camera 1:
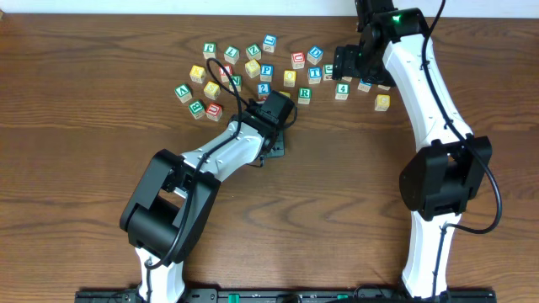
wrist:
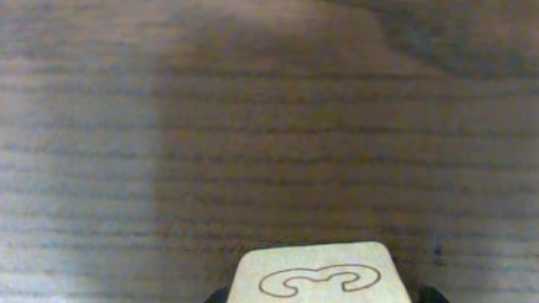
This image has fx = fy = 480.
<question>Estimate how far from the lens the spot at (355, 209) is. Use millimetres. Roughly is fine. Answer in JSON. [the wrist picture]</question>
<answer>{"answer_mm": 93}</answer>
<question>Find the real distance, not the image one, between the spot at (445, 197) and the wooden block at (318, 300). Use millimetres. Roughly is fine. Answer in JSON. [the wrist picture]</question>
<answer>{"answer_mm": 35}</answer>
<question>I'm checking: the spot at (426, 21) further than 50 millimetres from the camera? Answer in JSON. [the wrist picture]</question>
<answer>{"answer": true}</answer>
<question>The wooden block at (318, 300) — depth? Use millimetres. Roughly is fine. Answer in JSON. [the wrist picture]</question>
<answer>{"answer_mm": 73}</answer>
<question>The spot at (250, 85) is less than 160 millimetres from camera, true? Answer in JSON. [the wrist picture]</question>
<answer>{"answer": true}</answer>
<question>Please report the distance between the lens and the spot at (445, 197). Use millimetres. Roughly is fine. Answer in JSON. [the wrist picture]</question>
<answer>{"answer_mm": 91}</answer>
